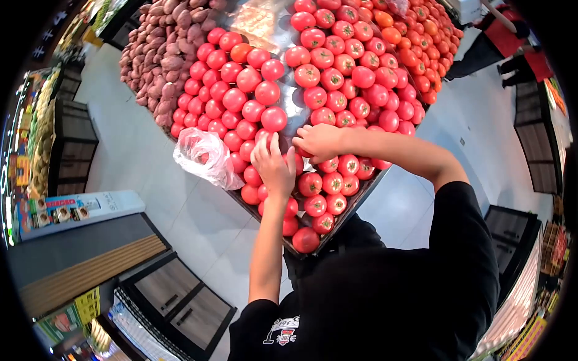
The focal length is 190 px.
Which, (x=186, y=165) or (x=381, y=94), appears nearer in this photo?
(x=381, y=94)

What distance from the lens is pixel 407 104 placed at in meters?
0.490

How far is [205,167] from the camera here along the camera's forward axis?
0.532 m

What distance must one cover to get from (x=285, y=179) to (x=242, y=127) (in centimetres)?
21.7

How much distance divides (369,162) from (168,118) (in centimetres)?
78.6

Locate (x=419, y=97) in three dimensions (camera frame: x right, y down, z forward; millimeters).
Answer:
(490, -320, 540)

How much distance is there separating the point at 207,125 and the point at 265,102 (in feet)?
0.783

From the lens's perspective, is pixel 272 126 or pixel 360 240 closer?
pixel 272 126

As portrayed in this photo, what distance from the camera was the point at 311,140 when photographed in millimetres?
462

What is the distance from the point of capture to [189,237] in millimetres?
1650

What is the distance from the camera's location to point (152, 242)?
1386 mm

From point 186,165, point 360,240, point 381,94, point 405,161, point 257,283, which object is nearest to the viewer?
point 405,161

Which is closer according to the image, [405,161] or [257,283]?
[405,161]

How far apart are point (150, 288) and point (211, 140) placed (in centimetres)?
142.9

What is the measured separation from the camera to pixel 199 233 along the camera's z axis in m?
1.600

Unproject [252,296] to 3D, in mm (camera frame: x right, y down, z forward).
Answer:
(-90, 281, 392)

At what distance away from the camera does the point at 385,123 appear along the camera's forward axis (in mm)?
496

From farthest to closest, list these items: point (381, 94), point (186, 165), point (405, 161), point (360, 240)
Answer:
point (360, 240) → point (186, 165) → point (381, 94) → point (405, 161)

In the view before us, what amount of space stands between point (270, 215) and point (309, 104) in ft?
1.033

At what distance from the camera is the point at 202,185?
1.481 meters

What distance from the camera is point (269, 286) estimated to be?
1.334 feet

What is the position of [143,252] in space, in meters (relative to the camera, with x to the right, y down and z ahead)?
(-1.304, 0.619, 1.236)

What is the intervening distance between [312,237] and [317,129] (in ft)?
1.131
